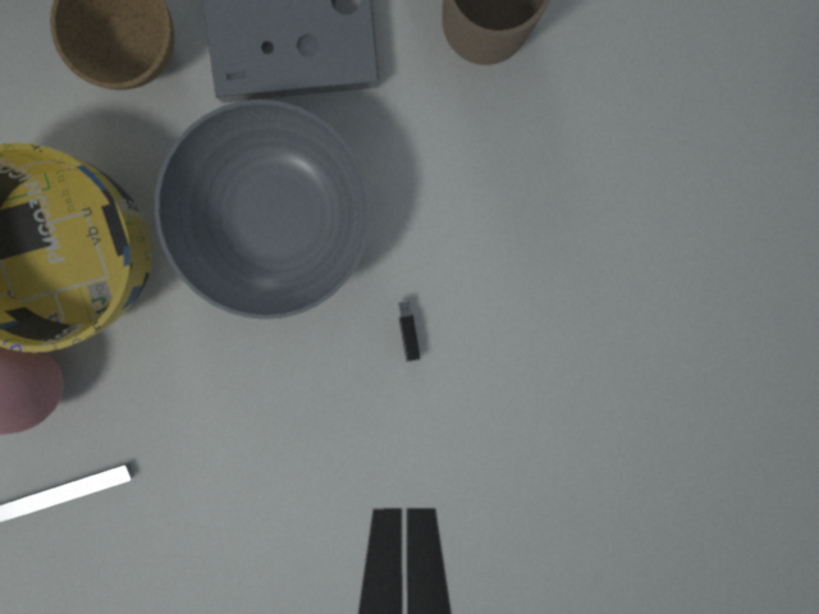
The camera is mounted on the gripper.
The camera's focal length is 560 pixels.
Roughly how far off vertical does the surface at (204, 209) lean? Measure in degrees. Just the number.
51
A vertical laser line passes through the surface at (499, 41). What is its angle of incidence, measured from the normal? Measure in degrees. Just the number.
90
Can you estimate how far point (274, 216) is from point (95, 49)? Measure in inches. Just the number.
6.8
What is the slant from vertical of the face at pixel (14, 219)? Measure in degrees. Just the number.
90
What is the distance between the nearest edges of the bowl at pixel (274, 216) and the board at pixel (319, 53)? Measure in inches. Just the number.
0.8
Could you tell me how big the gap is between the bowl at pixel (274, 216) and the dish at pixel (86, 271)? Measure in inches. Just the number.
0.6
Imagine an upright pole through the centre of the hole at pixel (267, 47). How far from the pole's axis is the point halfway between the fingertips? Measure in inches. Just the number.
9.0
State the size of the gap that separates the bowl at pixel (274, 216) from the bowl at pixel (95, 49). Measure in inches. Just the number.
1.7
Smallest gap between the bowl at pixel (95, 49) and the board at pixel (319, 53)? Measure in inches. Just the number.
0.8
